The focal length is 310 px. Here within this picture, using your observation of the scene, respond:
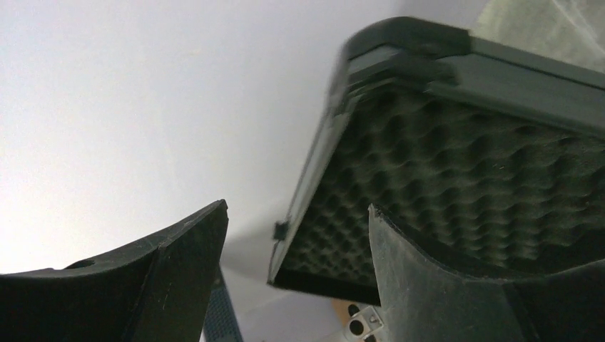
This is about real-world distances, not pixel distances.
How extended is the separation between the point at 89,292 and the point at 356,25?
0.785 ft

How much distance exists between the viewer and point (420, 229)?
0.244 m

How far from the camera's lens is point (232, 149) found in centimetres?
28.9

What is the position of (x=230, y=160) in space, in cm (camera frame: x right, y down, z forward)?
(-7.5, -0.9, 29.7)

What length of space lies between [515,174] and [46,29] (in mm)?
264

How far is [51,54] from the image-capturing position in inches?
6.50

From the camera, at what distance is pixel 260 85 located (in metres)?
0.243

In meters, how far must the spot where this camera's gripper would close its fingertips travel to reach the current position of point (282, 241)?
0.111

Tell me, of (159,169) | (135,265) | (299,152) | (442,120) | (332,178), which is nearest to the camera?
(135,265)

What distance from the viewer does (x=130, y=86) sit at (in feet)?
0.649

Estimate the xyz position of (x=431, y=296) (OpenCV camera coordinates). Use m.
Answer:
(0.028, 0.029, 0.070)

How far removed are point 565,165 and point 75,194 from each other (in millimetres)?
341

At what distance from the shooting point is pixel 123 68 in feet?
0.613

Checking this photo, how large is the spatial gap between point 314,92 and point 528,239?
8.11 inches

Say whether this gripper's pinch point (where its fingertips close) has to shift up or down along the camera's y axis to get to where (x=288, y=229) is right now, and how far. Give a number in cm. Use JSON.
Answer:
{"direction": "down", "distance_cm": 2.6}

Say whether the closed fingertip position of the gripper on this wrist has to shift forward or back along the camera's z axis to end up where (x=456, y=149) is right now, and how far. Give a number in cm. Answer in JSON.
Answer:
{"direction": "forward", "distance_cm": 1.9}

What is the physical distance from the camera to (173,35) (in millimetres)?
185

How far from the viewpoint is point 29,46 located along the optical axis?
0.158 m

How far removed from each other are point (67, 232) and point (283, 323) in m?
0.648

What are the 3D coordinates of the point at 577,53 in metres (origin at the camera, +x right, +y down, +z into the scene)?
(0.203, -0.088, 0.231)

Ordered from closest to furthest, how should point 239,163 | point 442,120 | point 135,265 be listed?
point 135,265, point 442,120, point 239,163

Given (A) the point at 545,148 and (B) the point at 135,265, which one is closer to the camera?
(B) the point at 135,265

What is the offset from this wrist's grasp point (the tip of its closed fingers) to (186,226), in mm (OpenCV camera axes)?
(-36, 1, -43)

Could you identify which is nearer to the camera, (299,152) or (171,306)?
(171,306)

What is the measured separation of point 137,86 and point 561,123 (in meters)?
0.227

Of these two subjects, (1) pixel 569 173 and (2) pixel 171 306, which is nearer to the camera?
(2) pixel 171 306

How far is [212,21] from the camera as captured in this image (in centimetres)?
18.9
